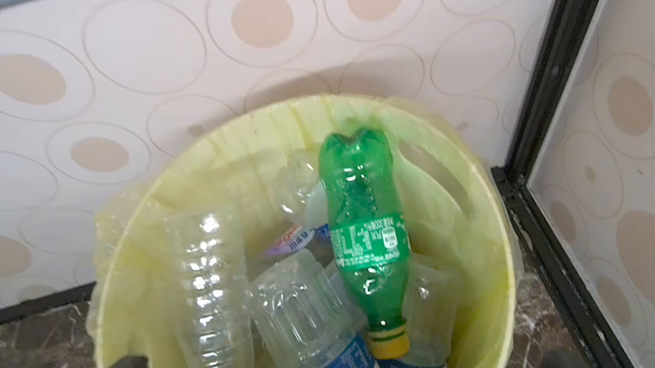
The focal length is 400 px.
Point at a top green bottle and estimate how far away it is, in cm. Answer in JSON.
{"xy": [364, 236], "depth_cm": 29.3}
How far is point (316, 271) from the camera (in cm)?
30.8
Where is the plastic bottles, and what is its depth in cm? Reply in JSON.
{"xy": [331, 349], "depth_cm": 28.4}
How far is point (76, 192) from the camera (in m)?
0.495
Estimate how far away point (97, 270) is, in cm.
27.3
